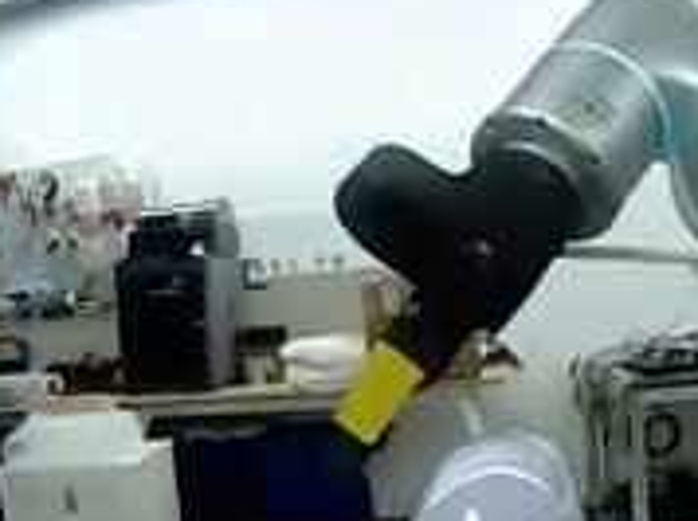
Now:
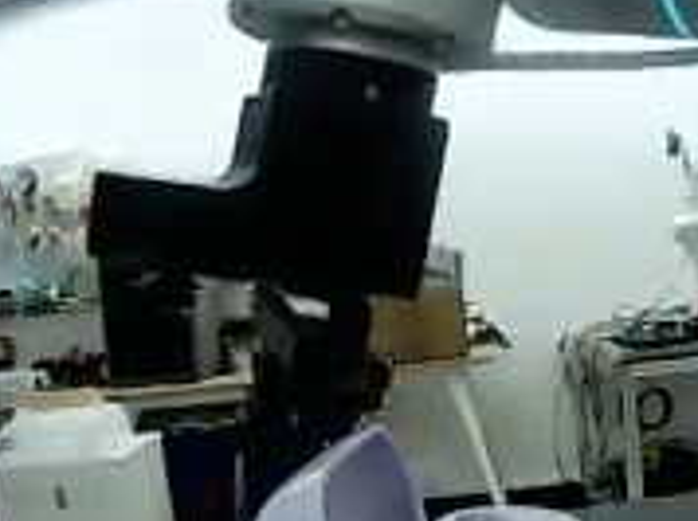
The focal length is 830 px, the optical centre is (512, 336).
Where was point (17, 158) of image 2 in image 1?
[39, 162]
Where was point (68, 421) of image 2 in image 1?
[81, 425]
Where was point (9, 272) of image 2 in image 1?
[27, 274]
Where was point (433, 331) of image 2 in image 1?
hidden
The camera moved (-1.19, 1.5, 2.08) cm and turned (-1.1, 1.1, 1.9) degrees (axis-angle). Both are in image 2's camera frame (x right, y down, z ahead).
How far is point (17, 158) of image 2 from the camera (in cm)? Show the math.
Same point in image 1: (39, 162)
Lens distortion: too large to triangulate
Estimated depth ≈ 309.3 cm
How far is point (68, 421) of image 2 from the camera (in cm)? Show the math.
Same point in image 1: (81, 425)
Lens distortion: too large to triangulate
Estimated depth ≈ 206.5 cm
